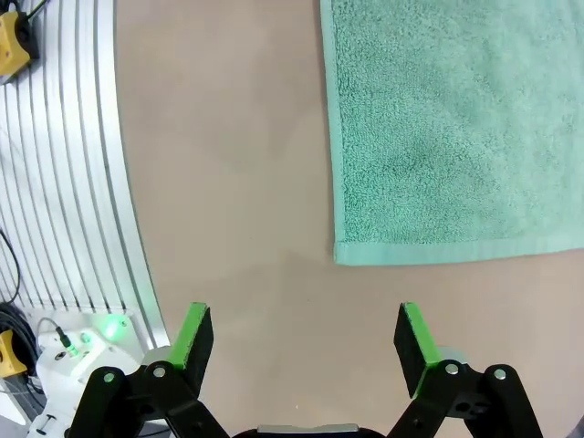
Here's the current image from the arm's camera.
| the spot at pixel (280, 341) compared to the spot at pixel (422, 49), nearer | The spot at pixel (422, 49). |
| the spot at pixel (307, 359) compared to the spot at pixel (366, 18), nearer | The spot at pixel (366, 18). |
| the spot at pixel (231, 348) compared to the spot at pixel (381, 57), nearer | The spot at pixel (381, 57). |
| depth reading for the spot at pixel (218, 326) | 25.7 cm. |
| distance between the spot at pixel (307, 359) and the spot at pixel (280, 341) | 3.0 cm. |
| the spot at pixel (366, 18) → the spot at pixel (218, 326) length | 25.1 cm. |
